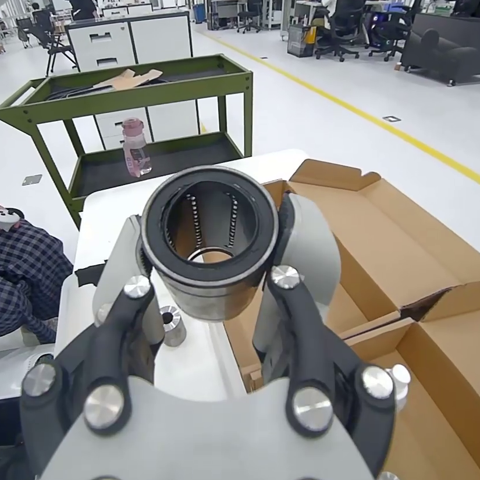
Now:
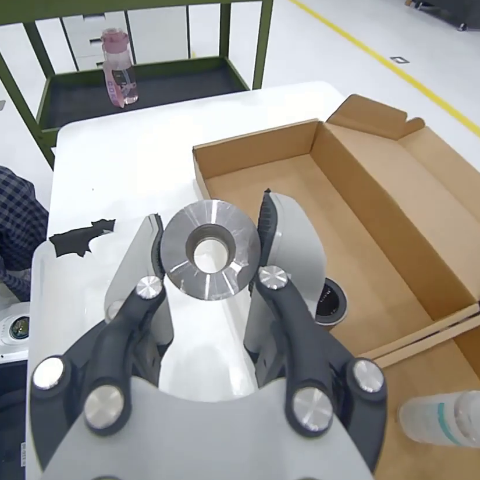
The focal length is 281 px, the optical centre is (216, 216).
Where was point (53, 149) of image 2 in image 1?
[80, 213]
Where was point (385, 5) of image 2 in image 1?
[376, 72]
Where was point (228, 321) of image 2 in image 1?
[206, 338]
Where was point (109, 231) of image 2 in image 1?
hidden
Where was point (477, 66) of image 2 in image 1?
[468, 116]
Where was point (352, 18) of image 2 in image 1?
[345, 87]
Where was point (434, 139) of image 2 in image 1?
[389, 188]
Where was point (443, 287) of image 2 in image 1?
[377, 303]
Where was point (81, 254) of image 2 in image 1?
[96, 285]
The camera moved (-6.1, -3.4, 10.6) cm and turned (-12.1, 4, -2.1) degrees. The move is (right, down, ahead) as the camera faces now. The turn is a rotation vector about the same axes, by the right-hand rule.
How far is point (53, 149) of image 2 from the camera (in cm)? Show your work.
In image 1: (80, 213)
Lens distortion: small
Corrected for the turn = (80, 213) rotated by (12.1, -4, 2.1) degrees = (52, 146)
Parallax in y = 146 - 149 = -3 px, too small to triangulate
Depth ≈ 78.2 cm
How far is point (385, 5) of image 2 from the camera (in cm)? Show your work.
In image 1: (376, 72)
Lens distortion: too large to triangulate
Depth ≈ 290.9 cm
